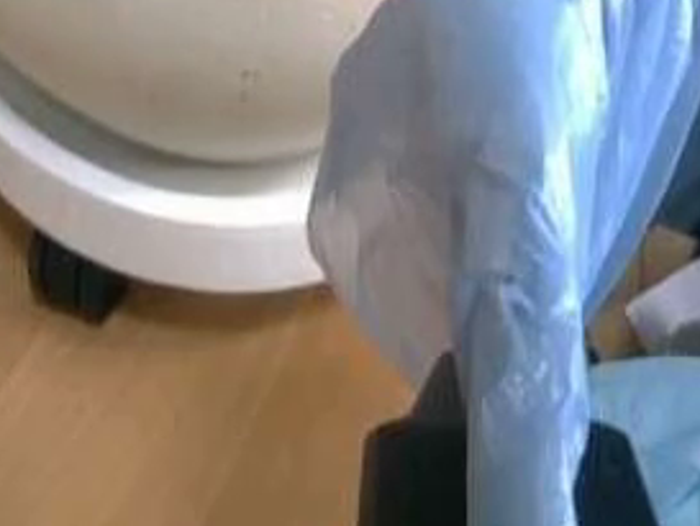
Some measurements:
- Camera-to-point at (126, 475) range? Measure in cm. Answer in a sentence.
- From the viewpoint of this photo, the point at (126, 475) is 50.4 cm away.
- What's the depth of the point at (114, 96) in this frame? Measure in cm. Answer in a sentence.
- From where the picture was taken, the point at (114, 96) is about 44.2 cm away.
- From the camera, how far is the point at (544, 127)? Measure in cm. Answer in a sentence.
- The distance from the camera to the point at (544, 127) is 10.6 cm.
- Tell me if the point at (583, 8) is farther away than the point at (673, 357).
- No
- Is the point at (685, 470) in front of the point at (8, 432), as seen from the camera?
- Yes
